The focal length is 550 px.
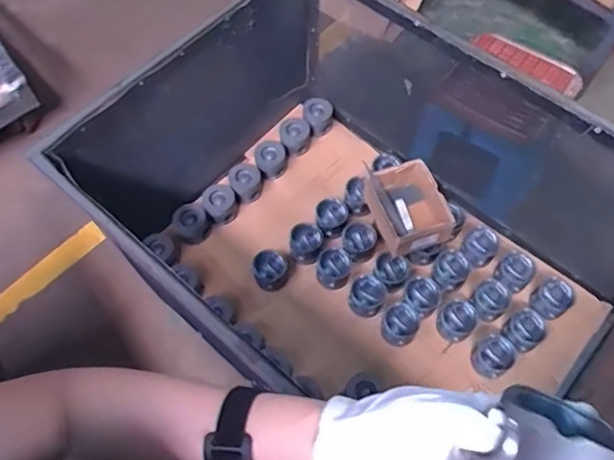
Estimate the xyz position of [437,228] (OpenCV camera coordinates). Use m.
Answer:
(0.304, -0.003, 1.287)

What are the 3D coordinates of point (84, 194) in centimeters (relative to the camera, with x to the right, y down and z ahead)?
(-39.2, -6.3, 97.0)

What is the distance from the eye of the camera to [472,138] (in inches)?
55.66

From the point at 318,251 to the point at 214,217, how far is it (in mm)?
286

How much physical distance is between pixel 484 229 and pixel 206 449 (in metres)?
1.19

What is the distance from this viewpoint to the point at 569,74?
4.484ft

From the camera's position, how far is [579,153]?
137.3 cm

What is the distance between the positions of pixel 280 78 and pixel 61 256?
830 millimetres

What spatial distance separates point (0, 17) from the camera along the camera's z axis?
6.598 ft

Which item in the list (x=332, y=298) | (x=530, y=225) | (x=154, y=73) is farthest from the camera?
(x=530, y=225)

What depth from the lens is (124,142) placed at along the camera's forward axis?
1.20 meters

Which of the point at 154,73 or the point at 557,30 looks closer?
the point at 154,73

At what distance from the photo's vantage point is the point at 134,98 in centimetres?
112.7

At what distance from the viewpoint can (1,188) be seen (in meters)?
1.80

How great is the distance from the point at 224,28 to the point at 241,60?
129mm

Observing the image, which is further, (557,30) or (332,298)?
(557,30)

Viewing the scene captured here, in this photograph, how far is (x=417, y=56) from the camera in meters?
1.87

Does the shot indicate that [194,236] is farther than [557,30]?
No

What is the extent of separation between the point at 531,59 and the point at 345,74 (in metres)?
0.73

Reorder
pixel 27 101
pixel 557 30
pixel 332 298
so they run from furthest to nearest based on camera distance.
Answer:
pixel 557 30 → pixel 27 101 → pixel 332 298

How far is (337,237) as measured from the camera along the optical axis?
4.579ft

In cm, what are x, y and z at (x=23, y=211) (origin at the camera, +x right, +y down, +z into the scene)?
(-92.7, -6.1, 179.5)

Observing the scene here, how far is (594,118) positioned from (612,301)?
0.53 meters
